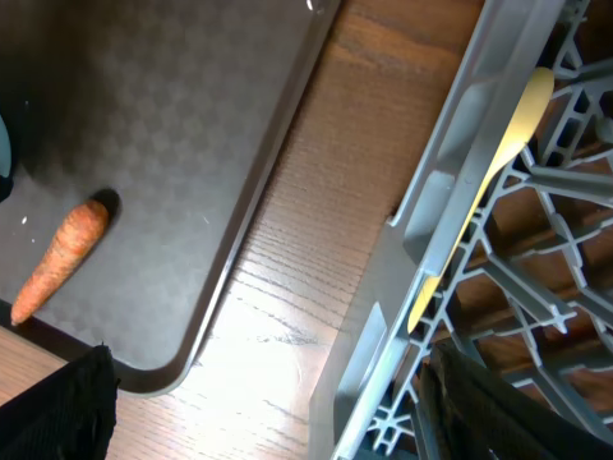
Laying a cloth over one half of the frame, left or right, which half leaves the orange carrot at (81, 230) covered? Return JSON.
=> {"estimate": "left"}
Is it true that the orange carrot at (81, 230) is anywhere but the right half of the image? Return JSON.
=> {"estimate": "yes"}
